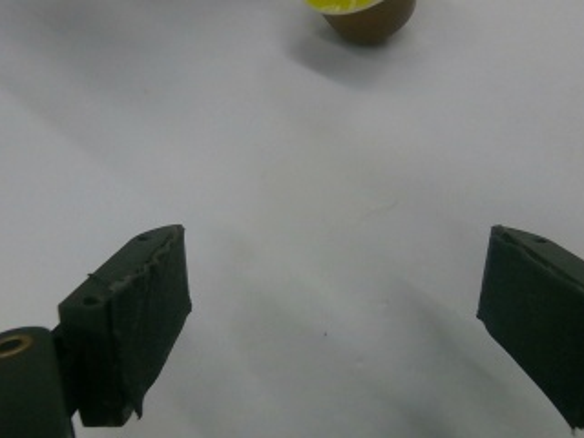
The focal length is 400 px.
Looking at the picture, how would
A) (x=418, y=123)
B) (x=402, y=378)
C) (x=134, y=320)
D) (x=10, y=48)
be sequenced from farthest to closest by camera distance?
1. (x=10, y=48)
2. (x=418, y=123)
3. (x=402, y=378)
4. (x=134, y=320)

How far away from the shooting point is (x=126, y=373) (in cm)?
6.7

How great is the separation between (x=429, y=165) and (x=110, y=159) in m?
0.12

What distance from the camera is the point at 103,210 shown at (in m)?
0.14

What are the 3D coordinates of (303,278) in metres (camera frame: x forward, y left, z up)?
(0.130, -0.004, -0.019)

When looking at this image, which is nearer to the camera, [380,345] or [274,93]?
[380,345]

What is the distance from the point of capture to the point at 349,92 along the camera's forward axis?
0.17 meters

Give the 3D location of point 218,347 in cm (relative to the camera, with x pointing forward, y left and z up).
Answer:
(12.0, 2.2, -3.9)

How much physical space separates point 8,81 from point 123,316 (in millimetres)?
165

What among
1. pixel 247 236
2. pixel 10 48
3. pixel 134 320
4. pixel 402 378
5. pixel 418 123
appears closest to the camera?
pixel 134 320

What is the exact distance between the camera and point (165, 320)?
0.08m

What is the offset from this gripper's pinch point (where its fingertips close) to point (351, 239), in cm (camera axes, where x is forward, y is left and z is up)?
(2.3, -1.0, -0.1)

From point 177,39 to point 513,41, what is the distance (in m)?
0.16

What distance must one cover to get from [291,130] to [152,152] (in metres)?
0.06

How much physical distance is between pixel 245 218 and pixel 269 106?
5.2cm

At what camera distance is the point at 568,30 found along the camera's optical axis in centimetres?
18.4

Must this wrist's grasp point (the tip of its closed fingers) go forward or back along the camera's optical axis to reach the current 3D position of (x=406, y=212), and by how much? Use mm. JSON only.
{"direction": "forward", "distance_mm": 27}

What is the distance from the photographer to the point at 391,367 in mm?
117

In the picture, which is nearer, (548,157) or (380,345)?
(380,345)

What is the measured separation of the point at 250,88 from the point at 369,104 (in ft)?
0.17

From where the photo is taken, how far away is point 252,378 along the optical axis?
11.6 centimetres

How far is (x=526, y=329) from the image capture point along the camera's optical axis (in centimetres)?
7.8

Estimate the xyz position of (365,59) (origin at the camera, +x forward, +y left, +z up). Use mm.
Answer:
(176, -33, 71)

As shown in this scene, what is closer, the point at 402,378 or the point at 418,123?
the point at 402,378

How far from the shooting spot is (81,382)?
0.07 m

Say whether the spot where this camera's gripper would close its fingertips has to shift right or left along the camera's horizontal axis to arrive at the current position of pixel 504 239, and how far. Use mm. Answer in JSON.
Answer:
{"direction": "right", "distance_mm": 36}

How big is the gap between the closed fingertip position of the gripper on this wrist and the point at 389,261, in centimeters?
3.0
